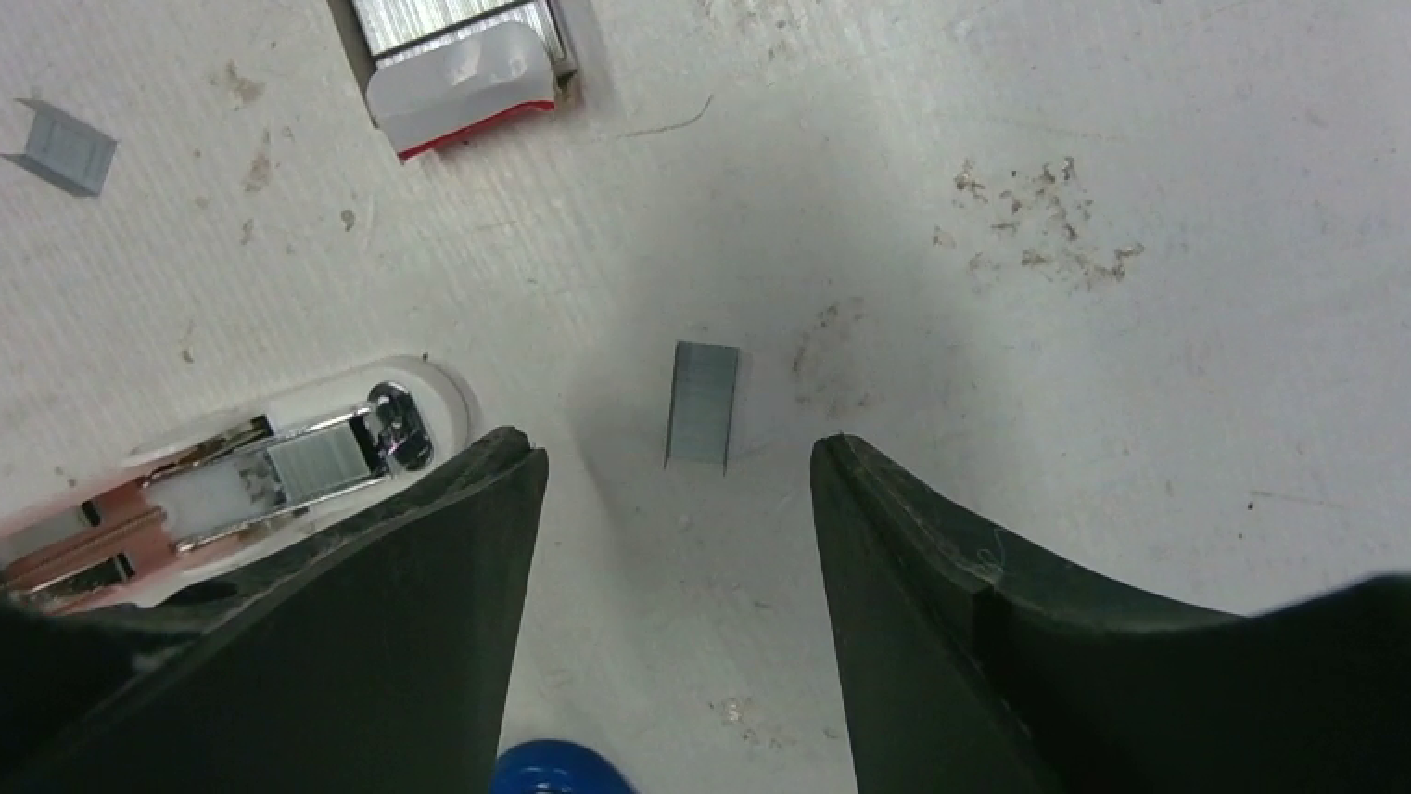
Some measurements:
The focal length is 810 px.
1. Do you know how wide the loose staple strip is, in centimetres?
1.3 centimeters
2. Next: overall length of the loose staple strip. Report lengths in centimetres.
2.6 centimeters
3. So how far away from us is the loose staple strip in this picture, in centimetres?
16.7 centimeters
